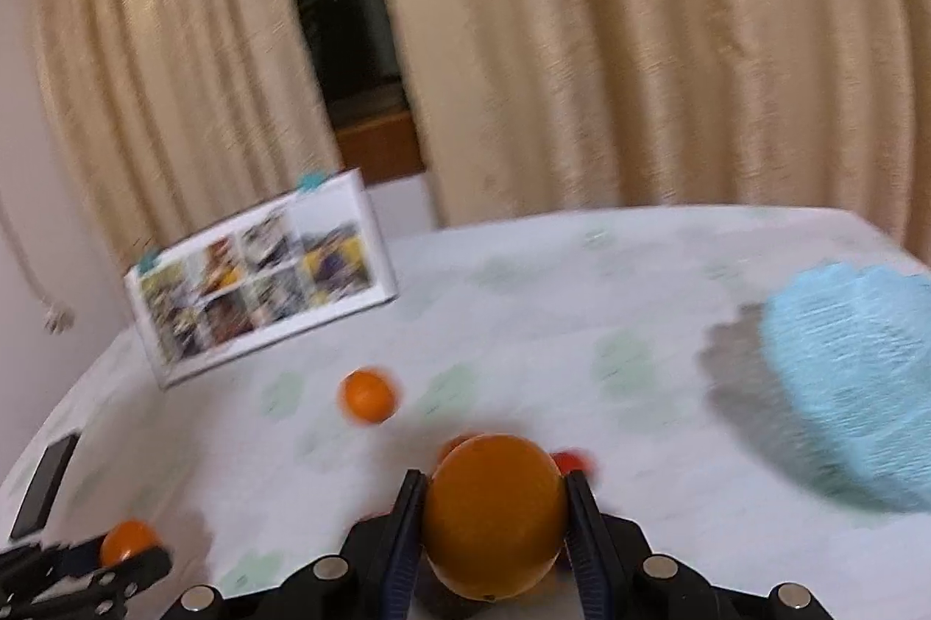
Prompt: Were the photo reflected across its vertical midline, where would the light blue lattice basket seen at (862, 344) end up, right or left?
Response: left

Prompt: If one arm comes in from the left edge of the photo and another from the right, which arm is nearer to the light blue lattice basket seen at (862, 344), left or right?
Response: right

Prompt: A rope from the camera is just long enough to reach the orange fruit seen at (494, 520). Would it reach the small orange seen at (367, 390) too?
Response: no

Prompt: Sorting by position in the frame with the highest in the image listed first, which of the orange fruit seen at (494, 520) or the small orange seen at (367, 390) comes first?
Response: the small orange

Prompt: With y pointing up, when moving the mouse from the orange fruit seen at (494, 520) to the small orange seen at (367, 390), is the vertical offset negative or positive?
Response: positive

